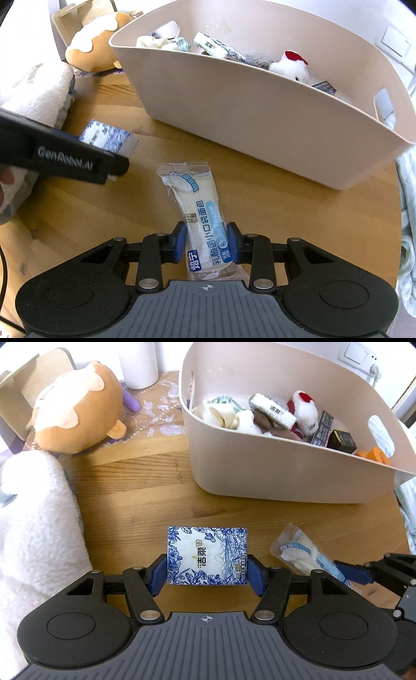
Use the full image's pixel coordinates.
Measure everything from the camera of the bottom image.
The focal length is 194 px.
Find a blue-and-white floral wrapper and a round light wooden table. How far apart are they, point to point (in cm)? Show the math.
Blue-and-white floral wrapper: at (206, 555), depth ≈ 13.1 cm
Round light wooden table: at (135, 503), depth ≈ 20.1 cm
Difference in the image plane ≈ 8.9 cm
Depth difference = 20.1 - 13.1 = 7.0 cm
Distance = sqrt(difference in the image plane^2 + depth difference^2) = sqrt(8.9^2 + 7.0^2) = 11.3 cm
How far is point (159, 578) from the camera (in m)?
0.110
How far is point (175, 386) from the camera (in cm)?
26.4
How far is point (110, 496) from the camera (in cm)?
20.2
